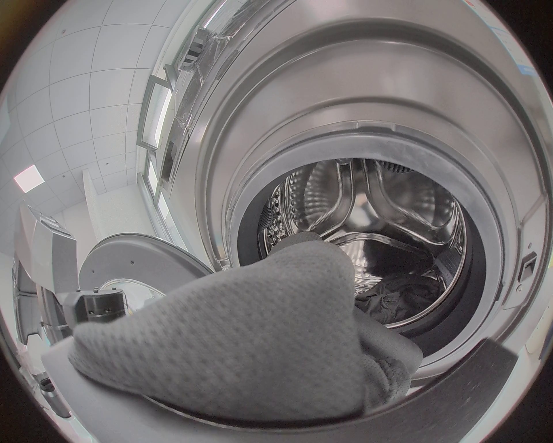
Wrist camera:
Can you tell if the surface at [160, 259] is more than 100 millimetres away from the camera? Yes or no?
Yes
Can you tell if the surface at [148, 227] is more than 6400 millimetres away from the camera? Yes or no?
No
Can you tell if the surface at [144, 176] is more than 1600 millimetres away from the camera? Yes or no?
Yes
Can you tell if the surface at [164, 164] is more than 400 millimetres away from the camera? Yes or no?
No
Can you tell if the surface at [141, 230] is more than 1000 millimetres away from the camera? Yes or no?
Yes
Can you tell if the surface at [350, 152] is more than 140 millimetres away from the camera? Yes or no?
No
